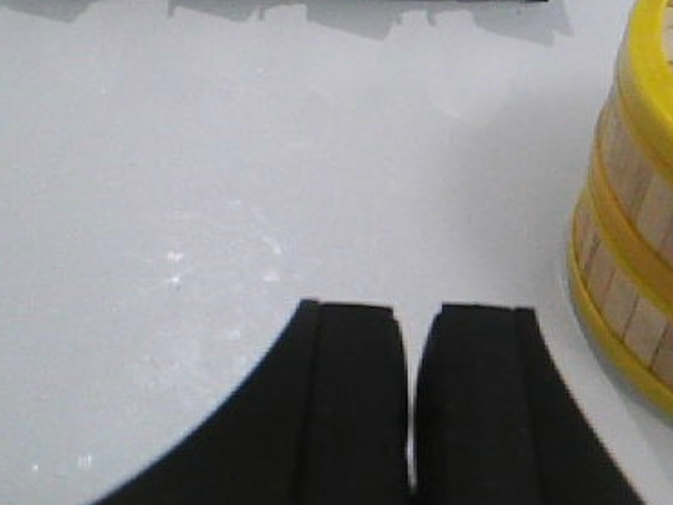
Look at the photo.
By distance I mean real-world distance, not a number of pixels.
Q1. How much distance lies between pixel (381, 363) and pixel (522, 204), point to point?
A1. 413mm

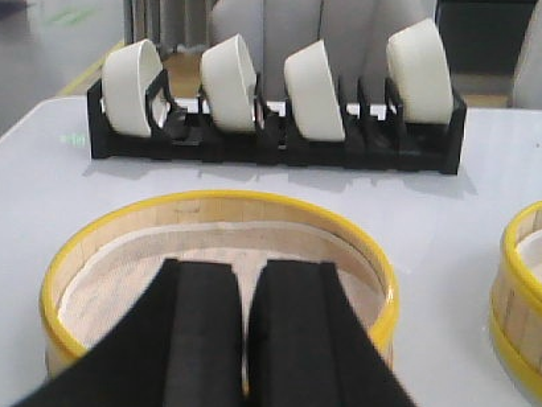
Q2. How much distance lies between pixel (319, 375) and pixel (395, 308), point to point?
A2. 317mm

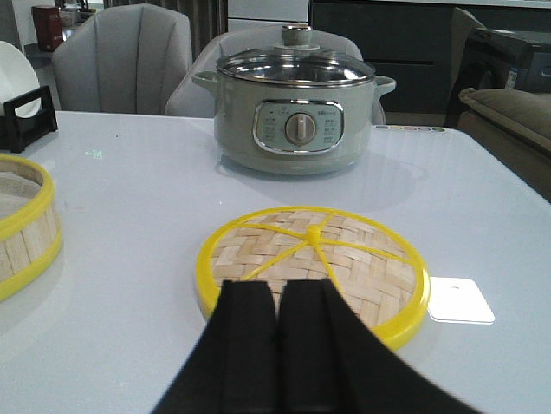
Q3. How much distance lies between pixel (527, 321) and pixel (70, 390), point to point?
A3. 373mm

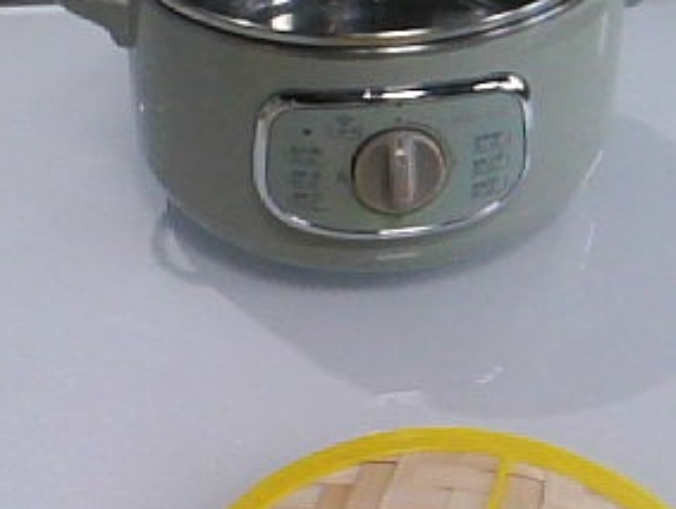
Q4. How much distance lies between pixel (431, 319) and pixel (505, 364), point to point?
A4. 45mm

